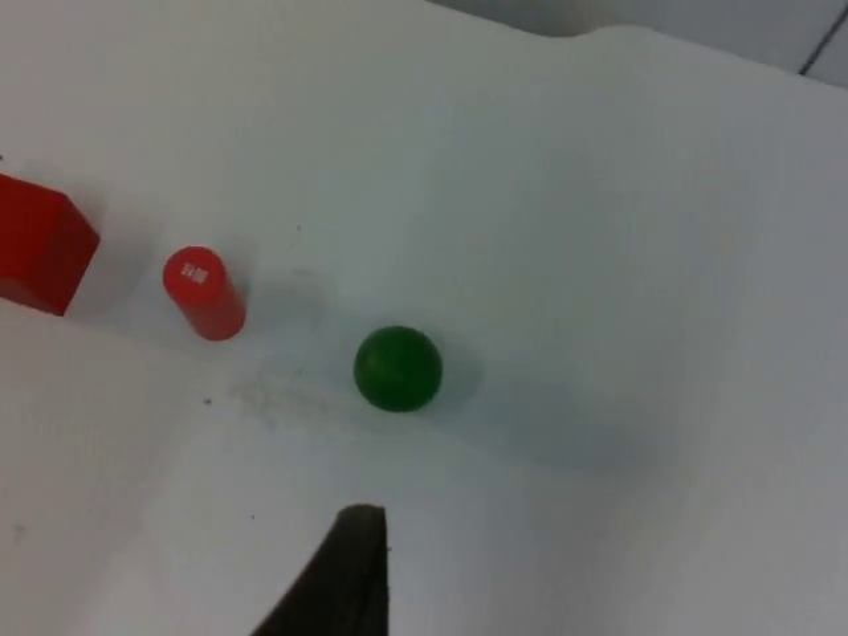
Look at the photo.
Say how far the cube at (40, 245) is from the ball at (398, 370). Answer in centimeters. It's about 18.0 centimeters.
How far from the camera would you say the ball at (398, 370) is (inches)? It's roughly 15.4 inches from the lens.
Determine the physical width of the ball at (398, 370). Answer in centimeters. About 4.3 centimeters.
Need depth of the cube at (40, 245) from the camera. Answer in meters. 0.387 meters.
